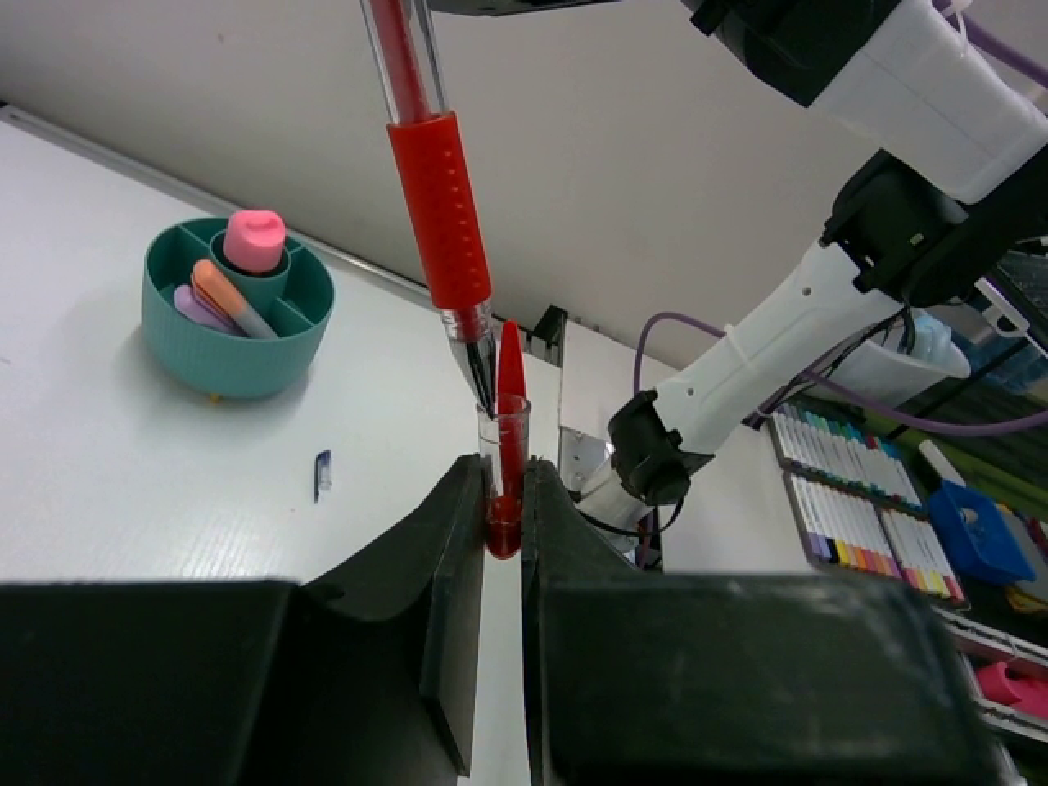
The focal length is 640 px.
> To grasp the pink-capped marker at (256, 233), what opening width is needed in cm? Leave out the unit.
4.1
